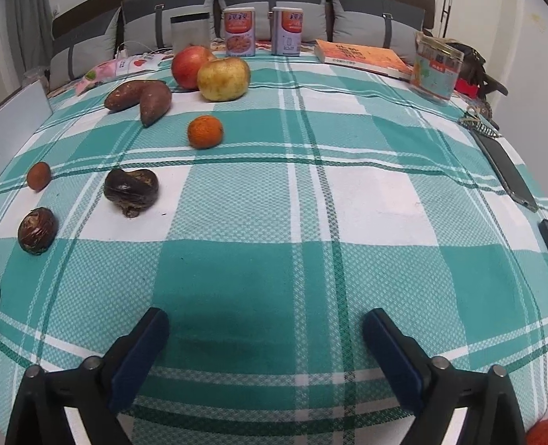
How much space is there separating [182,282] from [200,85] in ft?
0.768

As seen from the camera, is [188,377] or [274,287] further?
[274,287]

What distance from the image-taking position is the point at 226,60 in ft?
0.782

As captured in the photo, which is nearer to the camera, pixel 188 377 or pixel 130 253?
pixel 188 377

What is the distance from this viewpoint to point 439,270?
0.426 feet

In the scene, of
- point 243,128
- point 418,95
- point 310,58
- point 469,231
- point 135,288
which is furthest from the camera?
point 310,58

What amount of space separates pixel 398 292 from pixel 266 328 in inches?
2.97

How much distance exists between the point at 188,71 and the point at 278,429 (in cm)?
36.1

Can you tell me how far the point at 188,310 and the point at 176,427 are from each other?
59 millimetres

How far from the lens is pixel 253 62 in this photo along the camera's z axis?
40.1 centimetres

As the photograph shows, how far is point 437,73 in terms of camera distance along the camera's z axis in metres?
0.309

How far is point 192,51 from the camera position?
26.0 cm

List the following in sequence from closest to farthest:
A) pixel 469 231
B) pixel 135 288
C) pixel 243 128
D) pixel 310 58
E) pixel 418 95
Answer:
pixel 135 288, pixel 469 231, pixel 243 128, pixel 418 95, pixel 310 58

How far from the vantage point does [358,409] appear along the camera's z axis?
0.081 metres

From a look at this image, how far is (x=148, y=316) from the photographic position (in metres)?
0.091

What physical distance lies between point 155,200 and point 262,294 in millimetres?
102

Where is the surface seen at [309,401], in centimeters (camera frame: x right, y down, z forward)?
(1.6, 7.7, 8.5)

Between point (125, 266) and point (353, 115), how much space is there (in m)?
0.266

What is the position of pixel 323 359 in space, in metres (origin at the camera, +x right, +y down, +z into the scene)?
(0.023, 0.062, 0.098)

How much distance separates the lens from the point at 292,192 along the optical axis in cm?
16.5

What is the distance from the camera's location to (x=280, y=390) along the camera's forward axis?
88 mm

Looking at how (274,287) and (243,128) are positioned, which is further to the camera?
(243,128)

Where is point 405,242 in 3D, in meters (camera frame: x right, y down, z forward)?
(0.086, 0.011, 0.143)
